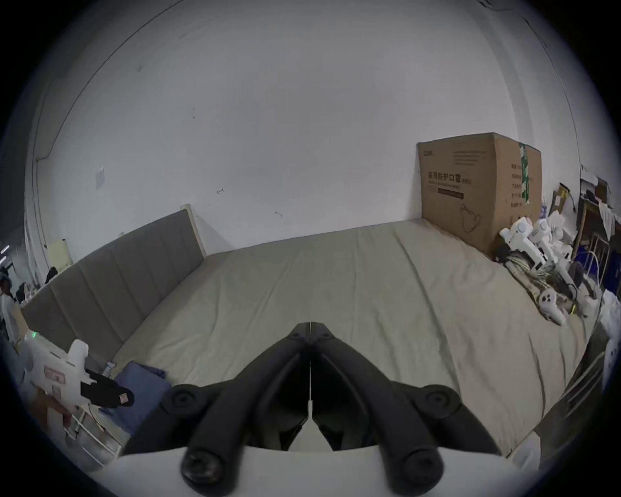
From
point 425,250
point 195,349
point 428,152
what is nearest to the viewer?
point 195,349

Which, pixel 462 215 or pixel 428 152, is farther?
pixel 428 152

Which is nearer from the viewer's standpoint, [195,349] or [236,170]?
[195,349]

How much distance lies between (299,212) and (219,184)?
1.773 feet

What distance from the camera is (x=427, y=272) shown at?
538mm

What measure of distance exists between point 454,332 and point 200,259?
1.31 metres

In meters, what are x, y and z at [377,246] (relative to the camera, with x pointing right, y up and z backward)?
(0.305, 0.010, -0.794)

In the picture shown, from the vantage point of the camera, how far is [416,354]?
11.77 inches

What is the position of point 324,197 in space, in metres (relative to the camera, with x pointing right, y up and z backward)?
(0.081, 0.299, -1.050)

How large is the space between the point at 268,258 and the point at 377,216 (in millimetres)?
706

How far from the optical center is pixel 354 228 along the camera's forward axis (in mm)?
1094

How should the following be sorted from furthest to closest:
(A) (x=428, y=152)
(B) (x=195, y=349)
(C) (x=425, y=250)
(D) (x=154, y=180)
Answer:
(D) (x=154, y=180) > (A) (x=428, y=152) > (C) (x=425, y=250) > (B) (x=195, y=349)

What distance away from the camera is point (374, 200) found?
105.2cm

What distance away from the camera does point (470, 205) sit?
23.88 inches

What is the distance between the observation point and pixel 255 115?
2.806 ft

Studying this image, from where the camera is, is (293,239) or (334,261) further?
(293,239)

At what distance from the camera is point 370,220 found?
1.10m

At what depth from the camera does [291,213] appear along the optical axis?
42.79 inches

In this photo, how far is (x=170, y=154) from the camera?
2.984ft

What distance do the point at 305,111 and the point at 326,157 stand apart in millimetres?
298

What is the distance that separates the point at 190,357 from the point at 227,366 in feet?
0.43

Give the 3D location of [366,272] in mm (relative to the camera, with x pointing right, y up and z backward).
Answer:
(199, -83, -627)

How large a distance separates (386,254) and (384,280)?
0.19 metres
